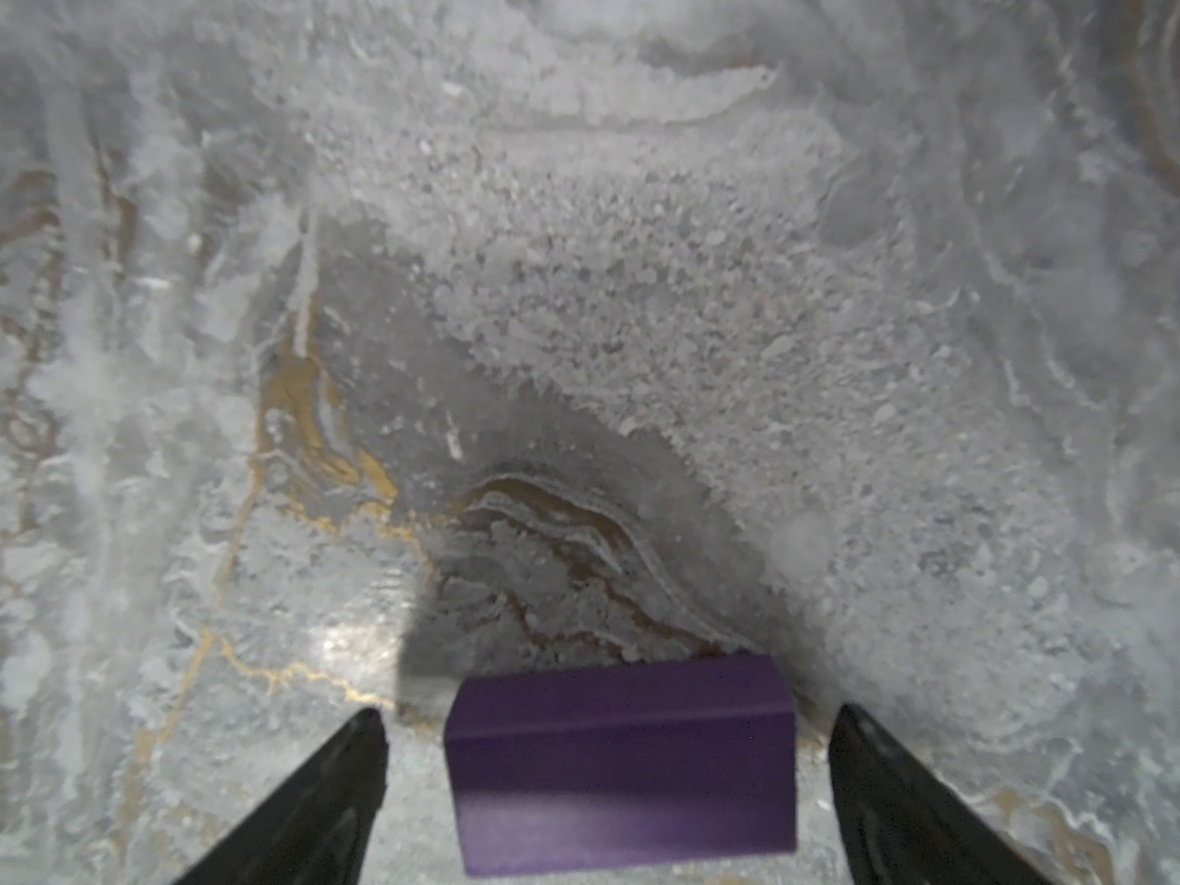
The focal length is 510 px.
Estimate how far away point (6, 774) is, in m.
0.105
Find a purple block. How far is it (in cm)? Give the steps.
Pixel: (617, 766)
Edges: (450, 781), (794, 751)
Span in the image = √((794 - 450)² + (781 - 751)²) = 345 px
True span ≈ 6.0 cm
Distance from the camera = focal length · true span / span in the image = 510 · 6.0 / 345 = 8.9 cm
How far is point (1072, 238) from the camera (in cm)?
8.9
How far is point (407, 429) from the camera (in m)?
0.093
